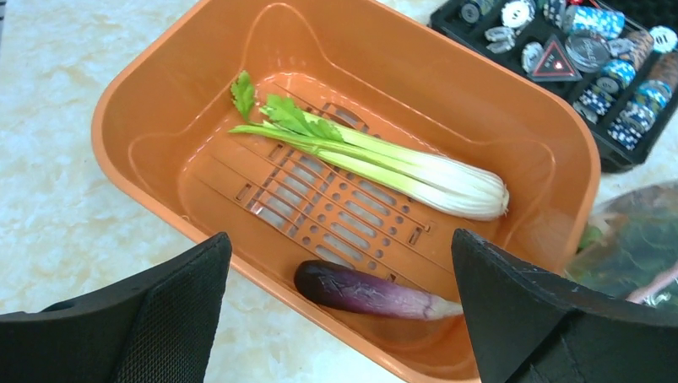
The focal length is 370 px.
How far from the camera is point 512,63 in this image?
19.37 inches

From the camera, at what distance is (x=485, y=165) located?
1.413 feet

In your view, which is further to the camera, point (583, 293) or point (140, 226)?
point (140, 226)

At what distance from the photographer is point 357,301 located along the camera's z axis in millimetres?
354

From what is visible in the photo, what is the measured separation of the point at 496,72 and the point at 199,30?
0.921 ft

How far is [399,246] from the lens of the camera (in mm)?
416

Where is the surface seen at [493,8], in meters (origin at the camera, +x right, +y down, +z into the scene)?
(0.222, -0.263, 0.516)

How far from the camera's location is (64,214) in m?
0.424

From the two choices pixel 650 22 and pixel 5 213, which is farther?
pixel 650 22

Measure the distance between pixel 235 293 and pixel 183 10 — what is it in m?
0.429

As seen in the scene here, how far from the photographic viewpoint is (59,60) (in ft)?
1.645

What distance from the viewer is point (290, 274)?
0.394 meters

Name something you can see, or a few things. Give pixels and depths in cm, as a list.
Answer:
- leafy green-white stalk [385,161]: 41.2 cm
- purple eggplant [376,293]: 35.8 cm

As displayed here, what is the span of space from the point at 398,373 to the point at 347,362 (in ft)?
0.562

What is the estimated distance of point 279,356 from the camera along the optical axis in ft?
1.263

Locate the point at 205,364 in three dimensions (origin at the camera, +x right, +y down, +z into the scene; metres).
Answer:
(-0.044, 0.057, 0.120)

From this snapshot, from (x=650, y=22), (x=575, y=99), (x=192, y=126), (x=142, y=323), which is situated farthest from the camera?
(x=650, y=22)

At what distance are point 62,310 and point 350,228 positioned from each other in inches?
13.95
